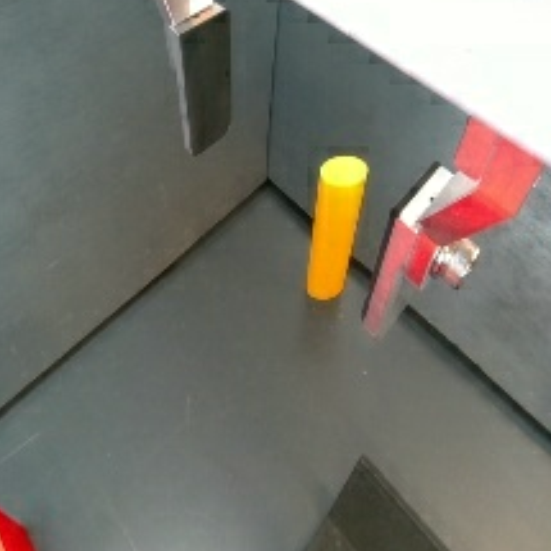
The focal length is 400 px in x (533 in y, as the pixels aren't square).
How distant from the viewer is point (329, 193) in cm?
28.6

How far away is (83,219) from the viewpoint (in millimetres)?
317

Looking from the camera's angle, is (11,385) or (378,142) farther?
(378,142)

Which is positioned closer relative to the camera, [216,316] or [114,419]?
[114,419]

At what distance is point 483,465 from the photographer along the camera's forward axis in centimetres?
29.2

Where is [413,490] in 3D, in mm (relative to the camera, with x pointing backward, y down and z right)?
(-281, 114, 97)

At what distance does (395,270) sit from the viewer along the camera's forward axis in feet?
0.370

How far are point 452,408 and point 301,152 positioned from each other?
0.720ft

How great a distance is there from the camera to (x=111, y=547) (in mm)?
254

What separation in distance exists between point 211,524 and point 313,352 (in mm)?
127

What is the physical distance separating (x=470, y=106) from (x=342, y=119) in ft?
1.055

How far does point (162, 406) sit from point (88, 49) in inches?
8.71

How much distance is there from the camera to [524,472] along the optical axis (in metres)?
0.291

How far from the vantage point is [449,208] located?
0.322 ft

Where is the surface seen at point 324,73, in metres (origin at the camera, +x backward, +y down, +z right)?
(-0.393, -0.146, 0.047)

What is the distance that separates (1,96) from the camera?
0.286 meters

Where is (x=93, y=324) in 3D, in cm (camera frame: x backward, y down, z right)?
(-32.3, 3.0, -15.0)

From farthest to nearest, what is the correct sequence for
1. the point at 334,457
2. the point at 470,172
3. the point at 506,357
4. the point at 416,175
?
the point at 416,175
the point at 506,357
the point at 334,457
the point at 470,172

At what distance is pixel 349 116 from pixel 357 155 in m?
0.029

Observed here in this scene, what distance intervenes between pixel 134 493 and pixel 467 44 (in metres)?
0.279

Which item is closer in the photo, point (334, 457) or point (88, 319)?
point (334, 457)

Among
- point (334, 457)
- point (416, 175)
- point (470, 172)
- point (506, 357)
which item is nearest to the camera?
point (470, 172)

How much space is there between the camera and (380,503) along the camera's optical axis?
0.246 m
